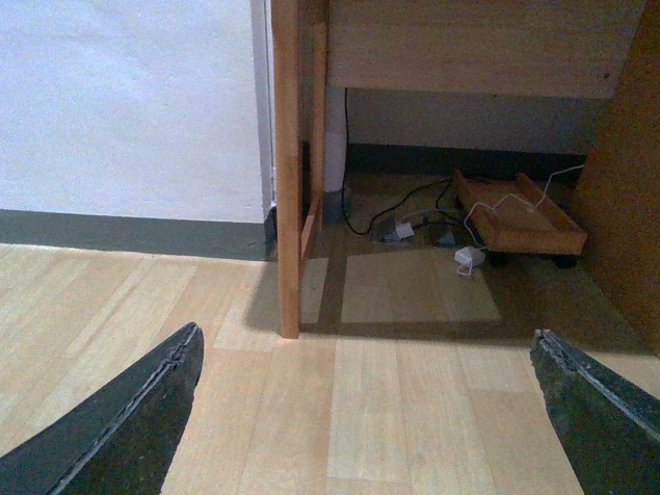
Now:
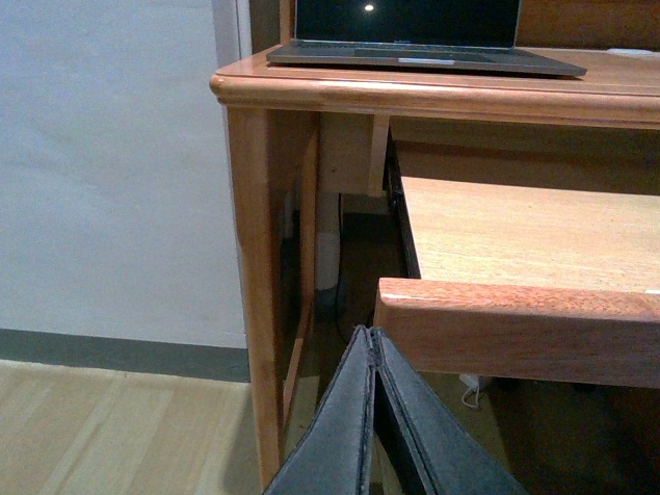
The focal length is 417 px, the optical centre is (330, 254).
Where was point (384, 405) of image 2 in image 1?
on the gripper
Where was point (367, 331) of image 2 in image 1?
on the gripper
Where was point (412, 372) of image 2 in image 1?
on the gripper
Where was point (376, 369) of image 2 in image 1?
on the gripper
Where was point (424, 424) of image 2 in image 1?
on the gripper
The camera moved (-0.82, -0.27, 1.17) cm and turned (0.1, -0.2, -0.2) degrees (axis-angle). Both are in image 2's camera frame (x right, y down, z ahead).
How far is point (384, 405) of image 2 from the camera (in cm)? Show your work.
Same point in image 1: it moves with the camera, so can't triangulate
Estimated depth ≈ 7.9 cm
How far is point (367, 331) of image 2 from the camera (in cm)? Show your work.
Same point in image 1: it moves with the camera, so can't triangulate
Estimated depth ≈ 9.7 cm
